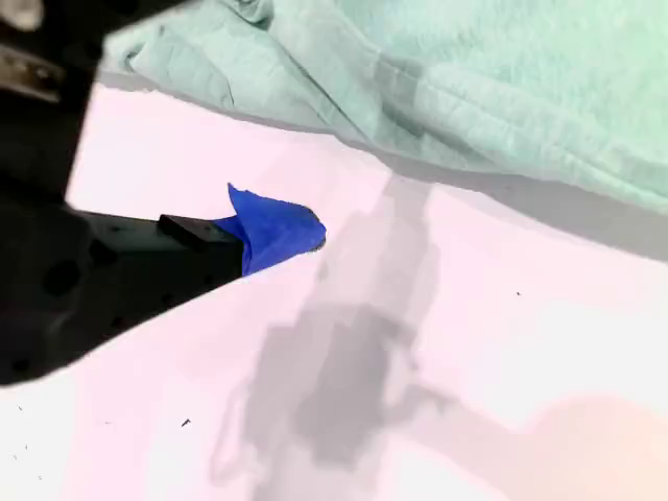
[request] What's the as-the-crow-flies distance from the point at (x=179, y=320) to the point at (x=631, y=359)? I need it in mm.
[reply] I get 170 millimetres.
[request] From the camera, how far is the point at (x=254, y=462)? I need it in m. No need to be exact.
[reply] It's roughly 0.15 metres from the lens.
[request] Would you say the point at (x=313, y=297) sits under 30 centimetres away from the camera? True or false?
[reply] True.
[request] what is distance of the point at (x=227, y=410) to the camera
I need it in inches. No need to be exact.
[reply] That's 6 inches.
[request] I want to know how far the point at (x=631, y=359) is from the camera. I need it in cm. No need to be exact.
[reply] 9 centimetres or so.
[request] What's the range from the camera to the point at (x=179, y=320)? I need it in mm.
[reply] The point at (x=179, y=320) sits about 189 millimetres away.
